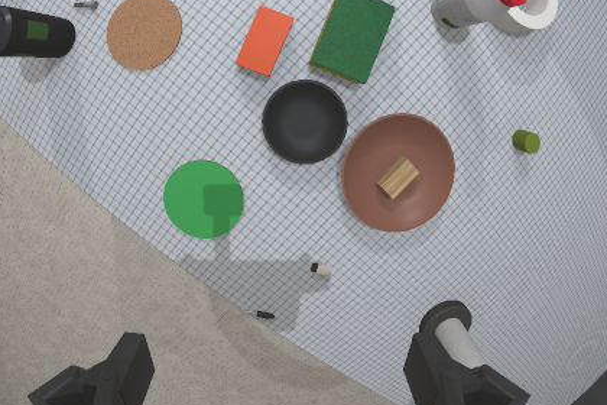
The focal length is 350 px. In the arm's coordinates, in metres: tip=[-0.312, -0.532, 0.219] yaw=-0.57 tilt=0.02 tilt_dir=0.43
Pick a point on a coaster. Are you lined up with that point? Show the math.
Coaster: pixel (203, 198)
Going straight down, the gripper lands at: (275, 172)
Error right in the picture ~ -0.090 m
Error up in the picture ~ -0.030 m
Picture right, in the arm's axes = (cos(yaw), sin(yaw)) = (cos(-0.57), sin(-0.57)) = (0.842, -0.540)
Picture up, in the arm's axes = (-sin(yaw), cos(yaw)) = (0.540, 0.842)
Move = error right * picture right + error up * picture up = -0.090 * (0.842, -0.540) + (-0.030) * (0.540, 0.842) = (-0.092, 0.023) m
Target = tip + move = (-0.312, -0.532) + (-0.092, 0.023) = (-0.404, -0.509) m
Length of the move = sqrt((-0.092)**2 + 0.023**2) = 0.095 m
Lined up (within 0.02 m)? 0.095 >= 0.02, so no
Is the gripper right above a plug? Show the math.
Plug: pixel (320, 268)
Going straight down, the gripper lands at: (275, 172)
Error right in the picture ~ 0.058 m
Error up in the picture ~ -0.126 m
Picture right, in the arm's axes = (cos(yaw), sin(yaw)) = (cos(-0.57), sin(-0.57)) = (0.842, -0.540)
Picture up, in the arm's axes = (-sin(yaw), cos(yaw)) = (0.540, 0.842)
Move = error right * picture right + error up * picture up = 0.058 * (0.842, -0.540) + (-0.126) * (0.540, 0.842) = (-0.019, -0.137) m
Target = tip + move = (-0.312, -0.532) + (-0.019, -0.137) = (-0.331, -0.669) m
Length of the move = sqrt((-0.019)**2 + (-0.137)**2) = 0.138 m
Lined up (within 0.02 m)? 0.138 >= 0.02, so no
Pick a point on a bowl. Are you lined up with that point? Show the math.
Bowl: pixel (304, 122)
Going straight down, the gripper lands at: (275, 172)
Error right in the picture ~ 0.034 m
Error up in the picture ~ 0.062 m
Picture right, in the arm's axes = (cos(yaw), sin(yaw)) = (cos(-0.57), sin(-0.57)) = (0.842, -0.540)
Picture up, in the arm's axes = (-sin(yaw), cos(yaw)) = (0.540, 0.842)
Move = error right * picture right + error up * picture up = 0.034 * (0.842, -0.540) + 0.062 * (0.540, 0.842) = (0.062, 0.034) m
Target = tip + move = (-0.312, -0.532) + (0.062, 0.034) = (-0.250, -0.498) m
Length of the move = sqrt(0.062**2 + 0.034**2) = 0.071 m
Lined up (within 0.02 m)? 0.071 >= 0.02, so no
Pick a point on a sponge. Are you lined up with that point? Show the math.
Sponge: pixel (351, 35)
Going straight down, the gripper lands at: (275, 172)
Error right in the picture ~ 0.080 m
Error up in the picture ~ 0.161 m
Picture right, in the arm's axes = (cos(yaw), sin(yaw)) = (cos(-0.57), sin(-0.57)) = (0.842, -0.540)
Picture up, in the arm's axes = (-sin(yaw), cos(yaw)) = (0.540, 0.842)
Move = error right * picture right + error up * picture up = 0.080 * (0.842, -0.540) + 0.161 * (0.540, 0.842) = (0.154, 0.092) m
Target = tip + move = (-0.312, -0.532) + (0.154, 0.092) = (-0.158, -0.440) m
Length of the move = sqrt(0.154**2 + 0.092**2) = 0.179 m
Lined up (within 0.02 m)? 0.179 >= 0.02, so no
